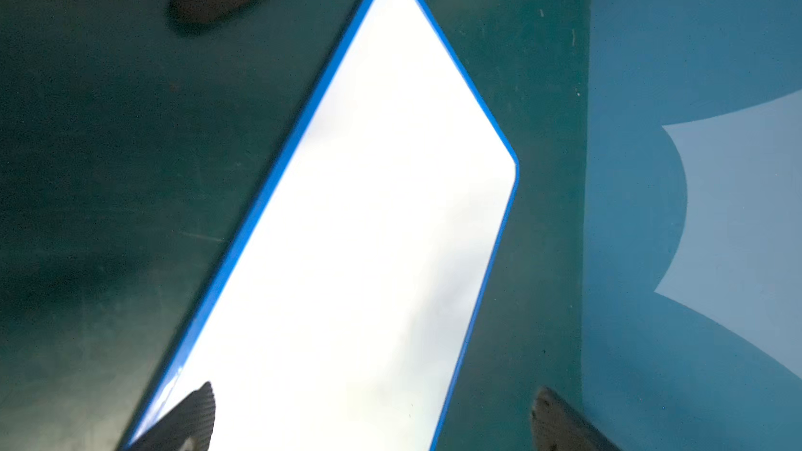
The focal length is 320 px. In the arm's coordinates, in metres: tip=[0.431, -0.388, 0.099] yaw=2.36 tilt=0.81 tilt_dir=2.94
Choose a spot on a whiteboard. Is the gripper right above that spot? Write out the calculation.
Whiteboard: at (365, 224)
Spot straight below the gripper: (263, 306)
Offset right in the image: about 0.062 m
Offset up in the image: about 0.032 m
Image right, in the arm's axes = (cos(yaw), sin(yaw)) = (cos(2.36), sin(2.36)) = (-0.710, 0.704)
Image up, in the arm's axes = (-sin(yaw), cos(yaw)) = (-0.704, -0.710)
Move = offset right * image right + offset up * image up = 0.062 * (-0.710, 0.704) + 0.032 * (-0.704, -0.710) = (-0.067, 0.021) m
Goal = tip + move = (0.431, -0.388) + (-0.067, 0.021) = (0.364, -0.367) m
Distance to move = sqrt((-0.067)^2 + 0.021^2) = 0.070 m
Lined up (within 0.02 m)? 0.070 >= 0.02, so no
